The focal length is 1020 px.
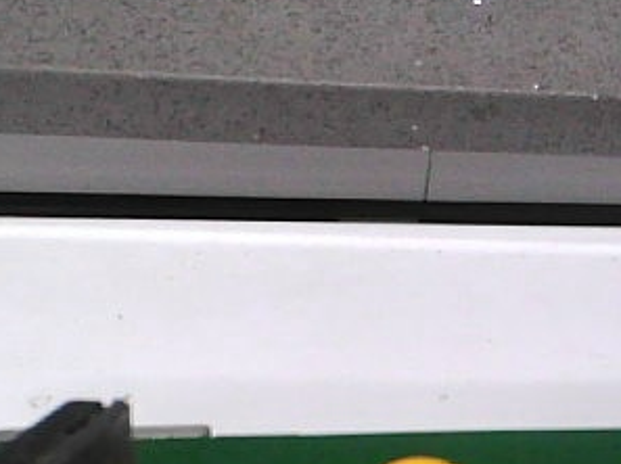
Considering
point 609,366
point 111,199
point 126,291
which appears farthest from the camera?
point 111,199

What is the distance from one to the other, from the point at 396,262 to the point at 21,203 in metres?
0.20

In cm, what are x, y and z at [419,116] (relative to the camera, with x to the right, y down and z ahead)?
(5.4, -5.7, 50.3)

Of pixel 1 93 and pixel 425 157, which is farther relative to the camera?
pixel 425 157

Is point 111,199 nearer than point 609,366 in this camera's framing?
No

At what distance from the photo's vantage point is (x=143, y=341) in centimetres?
50.0

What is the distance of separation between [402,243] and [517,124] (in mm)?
92

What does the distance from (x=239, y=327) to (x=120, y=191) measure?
0.11 m

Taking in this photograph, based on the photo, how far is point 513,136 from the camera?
1.681 feet

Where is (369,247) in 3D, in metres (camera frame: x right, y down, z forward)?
(0.031, 0.008, 0.547)

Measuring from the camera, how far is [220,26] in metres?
0.52

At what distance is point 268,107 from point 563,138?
0.491ft

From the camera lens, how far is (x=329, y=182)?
21.72 inches

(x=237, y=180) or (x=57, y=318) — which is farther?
(x=237, y=180)

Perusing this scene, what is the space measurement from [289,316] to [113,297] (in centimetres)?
8.6

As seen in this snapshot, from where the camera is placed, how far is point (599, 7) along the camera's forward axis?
0.55m

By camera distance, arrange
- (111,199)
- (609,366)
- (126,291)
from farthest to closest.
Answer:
(111,199) → (126,291) → (609,366)

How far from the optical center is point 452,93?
1.614ft

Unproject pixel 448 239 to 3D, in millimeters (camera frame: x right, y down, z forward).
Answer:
(75, 4, 553)

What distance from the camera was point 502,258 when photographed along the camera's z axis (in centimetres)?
54.4

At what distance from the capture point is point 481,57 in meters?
0.51

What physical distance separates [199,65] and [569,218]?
0.730 ft

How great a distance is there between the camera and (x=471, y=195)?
0.56 m
